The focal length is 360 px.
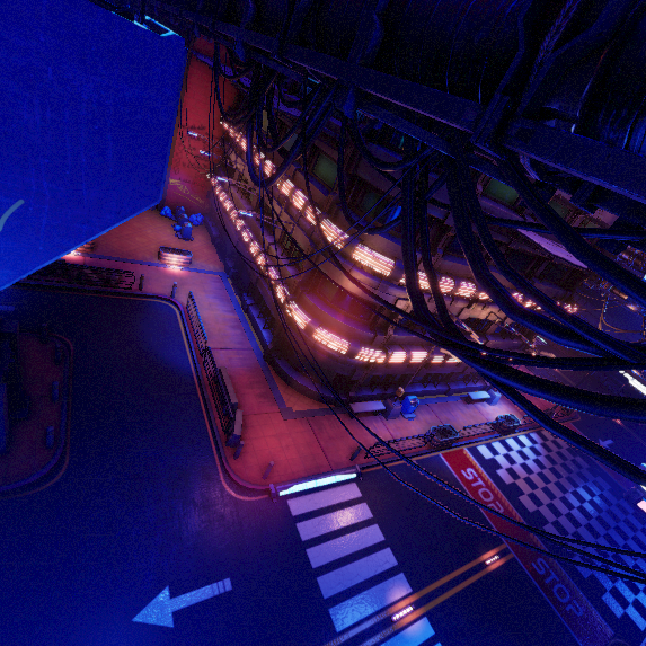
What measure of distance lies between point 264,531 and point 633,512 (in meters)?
27.0

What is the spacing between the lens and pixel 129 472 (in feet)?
45.1

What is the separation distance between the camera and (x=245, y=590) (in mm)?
12025

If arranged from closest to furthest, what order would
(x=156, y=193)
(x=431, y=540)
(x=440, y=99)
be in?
(x=440, y=99) → (x=156, y=193) → (x=431, y=540)

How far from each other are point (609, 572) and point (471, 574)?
16319 mm

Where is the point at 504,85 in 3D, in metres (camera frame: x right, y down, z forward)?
(1.42, -1.86, 2.84)

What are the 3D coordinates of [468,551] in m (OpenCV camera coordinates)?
(6.93, 10.90, 16.67)

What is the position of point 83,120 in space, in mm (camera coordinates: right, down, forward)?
(-3950, -3351, 6184)

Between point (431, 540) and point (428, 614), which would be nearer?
point (428, 614)

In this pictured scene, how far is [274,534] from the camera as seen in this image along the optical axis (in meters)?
13.9

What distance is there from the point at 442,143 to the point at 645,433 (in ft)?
159

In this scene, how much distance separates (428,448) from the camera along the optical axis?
2135cm

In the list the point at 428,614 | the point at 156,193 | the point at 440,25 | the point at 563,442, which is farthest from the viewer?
the point at 563,442

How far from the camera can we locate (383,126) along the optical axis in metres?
15.5

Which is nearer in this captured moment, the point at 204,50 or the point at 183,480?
the point at 183,480

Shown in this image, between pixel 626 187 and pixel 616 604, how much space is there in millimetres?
25158

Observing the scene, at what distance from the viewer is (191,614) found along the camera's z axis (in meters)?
11.0

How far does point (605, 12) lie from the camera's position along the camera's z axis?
2.30m

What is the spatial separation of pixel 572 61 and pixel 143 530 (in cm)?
1546

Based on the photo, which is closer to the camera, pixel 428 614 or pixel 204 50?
pixel 428 614

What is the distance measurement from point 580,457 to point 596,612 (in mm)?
13802

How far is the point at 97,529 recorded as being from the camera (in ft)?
39.0

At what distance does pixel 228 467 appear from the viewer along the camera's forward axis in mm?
15280
